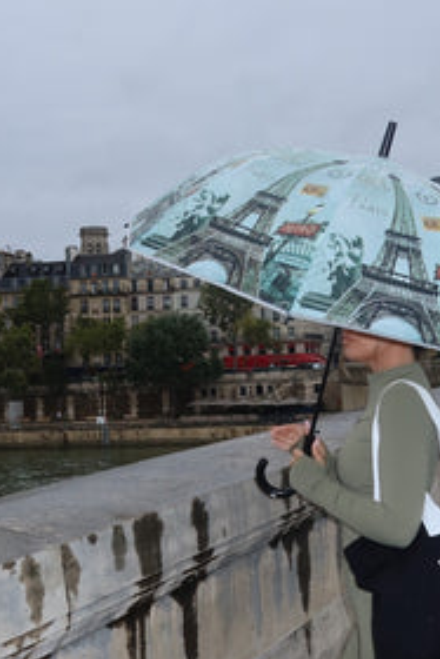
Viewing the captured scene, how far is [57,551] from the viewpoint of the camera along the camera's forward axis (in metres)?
1.89

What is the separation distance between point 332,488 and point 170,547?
396 mm

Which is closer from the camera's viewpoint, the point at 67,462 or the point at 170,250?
the point at 170,250

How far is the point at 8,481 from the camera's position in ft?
247

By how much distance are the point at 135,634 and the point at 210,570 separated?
0.37 metres

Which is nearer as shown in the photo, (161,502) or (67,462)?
(161,502)

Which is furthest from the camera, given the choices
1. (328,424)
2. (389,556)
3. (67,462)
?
(67,462)

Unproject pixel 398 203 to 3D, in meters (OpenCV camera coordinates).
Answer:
(0.43, -0.30, 2.43)

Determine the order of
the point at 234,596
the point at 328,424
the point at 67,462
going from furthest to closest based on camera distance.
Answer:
the point at 67,462
the point at 328,424
the point at 234,596

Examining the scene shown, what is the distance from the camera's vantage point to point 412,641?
2111 millimetres

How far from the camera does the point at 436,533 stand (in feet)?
7.21

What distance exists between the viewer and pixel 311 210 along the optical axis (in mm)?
2425

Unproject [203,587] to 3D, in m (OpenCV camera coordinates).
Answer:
(-0.04, 0.65, 2.51)

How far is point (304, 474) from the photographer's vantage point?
2.39m

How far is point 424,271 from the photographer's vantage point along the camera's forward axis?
235cm

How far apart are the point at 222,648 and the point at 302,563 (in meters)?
0.62

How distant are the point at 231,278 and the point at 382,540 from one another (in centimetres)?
70

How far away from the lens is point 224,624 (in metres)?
2.63

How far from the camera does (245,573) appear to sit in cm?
276

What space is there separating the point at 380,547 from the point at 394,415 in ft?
1.00

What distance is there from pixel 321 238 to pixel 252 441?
1171mm

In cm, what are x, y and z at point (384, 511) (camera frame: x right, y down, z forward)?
(36, 40, 218)
